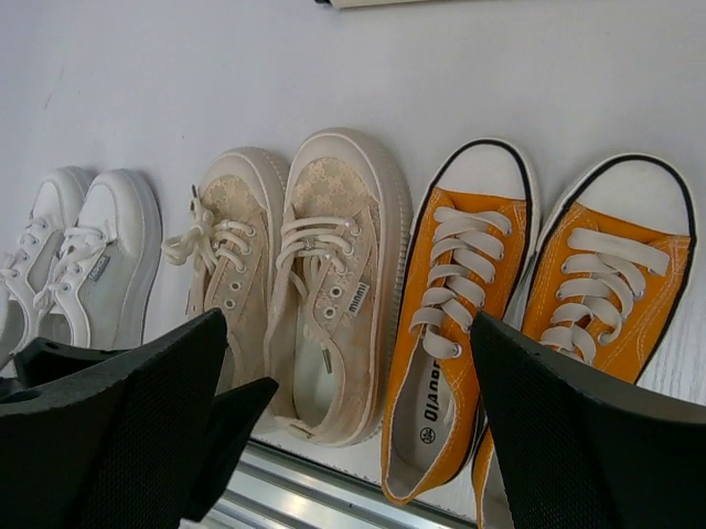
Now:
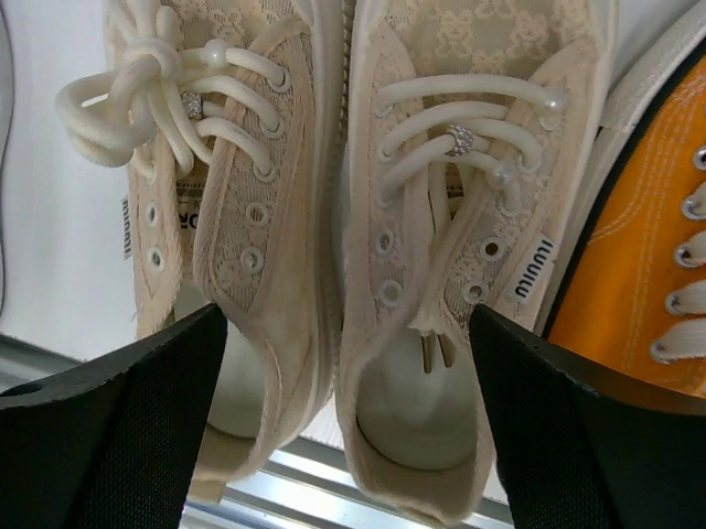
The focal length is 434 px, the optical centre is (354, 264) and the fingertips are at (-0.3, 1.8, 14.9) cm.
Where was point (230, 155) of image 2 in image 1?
[224, 262]
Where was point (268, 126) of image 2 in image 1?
[243, 250]
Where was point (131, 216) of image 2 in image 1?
[189, 294]
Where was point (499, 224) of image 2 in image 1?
[337, 279]
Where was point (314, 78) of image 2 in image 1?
[268, 230]
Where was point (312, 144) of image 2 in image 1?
[268, 258]
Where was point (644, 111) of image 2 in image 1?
[416, 224]
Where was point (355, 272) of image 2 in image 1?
[270, 304]
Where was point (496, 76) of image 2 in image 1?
[327, 217]
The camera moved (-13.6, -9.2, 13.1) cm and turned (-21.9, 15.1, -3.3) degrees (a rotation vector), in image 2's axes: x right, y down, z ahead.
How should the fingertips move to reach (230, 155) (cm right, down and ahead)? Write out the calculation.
Match in image 1: (224, 262)
Lens distortion: small
Corrected for the turn = (224, 262) rotated by (21.9, -15.1, 3.3) degrees = (70, 60)
Disparity in x = 70 - 230 = -160 px
Pixels from centre = 70 - 354 = -284 px
Depth = (focal length * move right - pixels from centre * move ahead) / disparity = (434 * (-13.6) - (-284) * 13.1) / (-160) = (-5902.4 - (-3720.4)) / (-160) = -2182 / (-160) = 13.6 cm
Right of the camera = (x - centre x) * depth / focal length = (230 - 354) * 13.6 / 434 = -3.9 cm
Down from the camera = (y - centre y) * depth / focal length = (155 - 264) * 13.6 / 434 = -3.4 cm
From the fingertips = (right, down, depth) - fingertips = (-3.9, -3.4, 13.6) - (-0.3, 1.8, 14.9) = (-3.6, -5.2, -1.3) cm
Between the fingers? no
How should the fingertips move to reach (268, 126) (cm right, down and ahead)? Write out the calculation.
Match in image 1: (243, 250)
Lens distortion: small
Corrected for the turn = (243, 250) rotated by (21.9, -15.1, 3.3) degrees = (95, 47)
Disparity in x = 95 - 268 = -173 px
Pixels from centre = 95 - 354 = -259 px
Depth = (focal length * move right - pixels from centre * move ahead) / disparity = (434 * (-13.6) - (-259) * 13.1) / (-173) = (-5902.4 - (-3392.9)) / (-173) = -2509.5 / (-173) = 14.5 cm
Right of the camera = (x - centre x) * depth / focal length = (268 - 354) * 14.5 / 434 = -2.9 cm
Down from the camera = (y - centre y) * depth / focal length = (126 - 264) * 14.5 / 434 = -4.6 cm
From the fingertips = (right, down, depth) - fingertips = (-2.9, -4.6, 14.5) - (-0.3, 1.8, 14.9) = (-2.6, -6.4, -0.4) cm
Between the fingers? no
